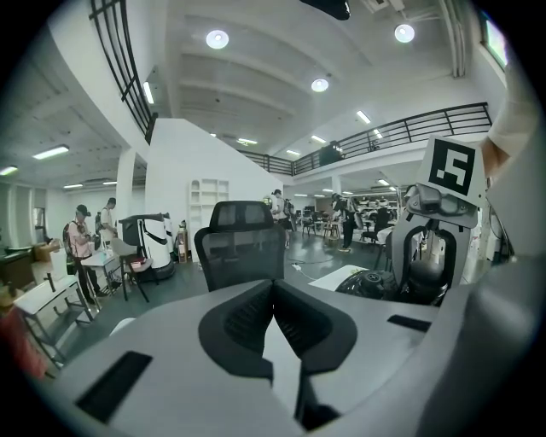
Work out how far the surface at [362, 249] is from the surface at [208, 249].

~442.2 cm

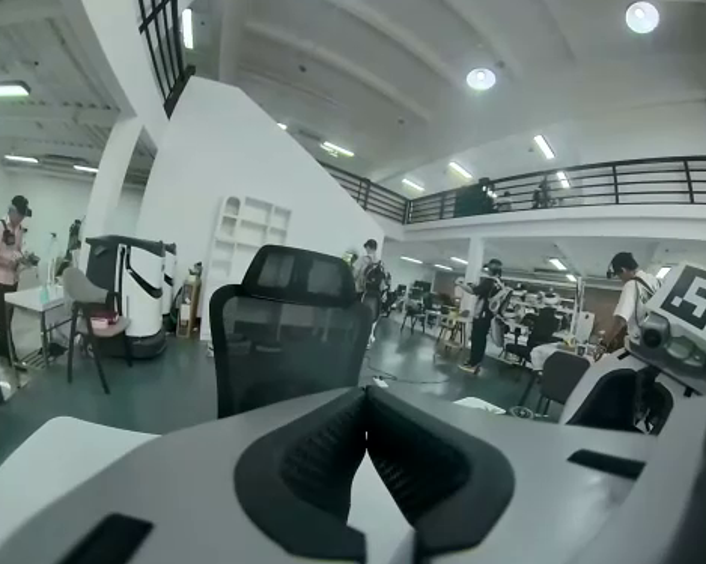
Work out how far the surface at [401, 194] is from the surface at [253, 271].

~759.6 cm

